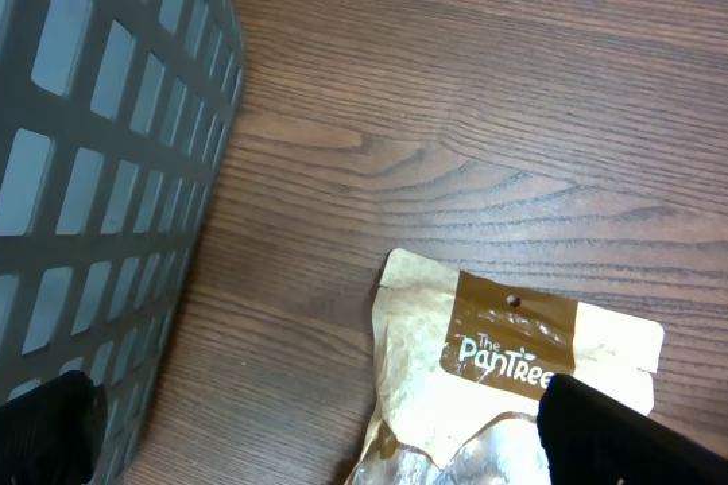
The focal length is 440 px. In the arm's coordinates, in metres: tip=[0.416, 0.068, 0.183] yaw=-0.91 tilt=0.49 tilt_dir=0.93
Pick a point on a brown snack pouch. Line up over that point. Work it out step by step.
Brown snack pouch: at (477, 337)
Going straight down, the gripper lands at: (347, 301)
Error right in the picture ≈ 0.075 m
Error up in the picture ≈ -0.015 m
Picture right, in the arm's axes = (cos(yaw), sin(yaw)) = (cos(-0.91), sin(-0.91)) = (0.614, -0.790)
Picture up, in the arm's axes = (-sin(yaw), cos(yaw)) = (0.790, 0.614)
Move = error right × picture right + error up × picture up = 0.075 × (0.614, -0.790) + (-0.015) × (0.790, 0.614) = (0.034, -0.068) m
New position = tip + move = (0.416, 0.068) + (0.034, -0.068) = (0.450, 0.000) m
Length of the move = √(0.034² + (-0.068)²) = 0.076 m
Lined up already (within 0.02 m)? 0.076 ≥ 0.02, so no
